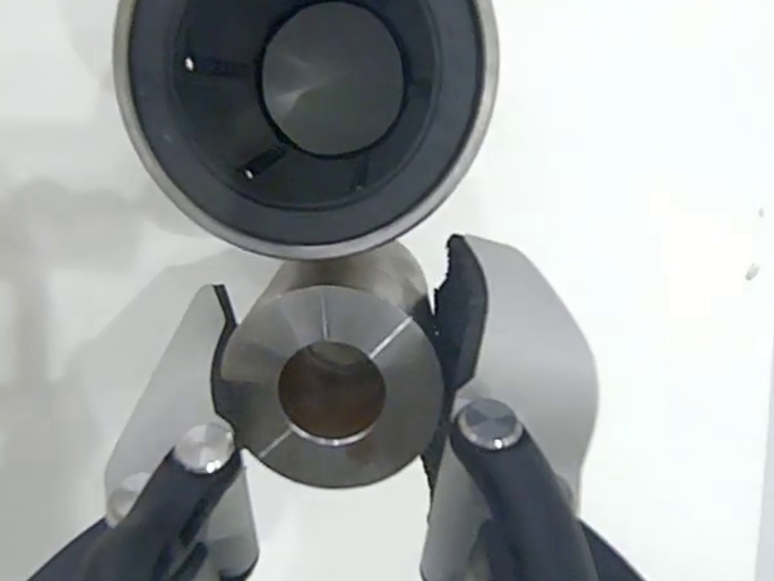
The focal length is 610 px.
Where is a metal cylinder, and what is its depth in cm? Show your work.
Location: (327, 374)
Opposite edges: (217, 390), (435, 354)
Span in pixels = √((435 - 217)² + (390 - 354)²) = 221 px
True span ≈ 3.7 cm
Depth = focal length · true span / span in pixels = 610 · 3.7 / 221 = 10.2 cm
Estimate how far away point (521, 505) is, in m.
0.08
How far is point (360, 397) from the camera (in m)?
0.10
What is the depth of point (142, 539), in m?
0.08
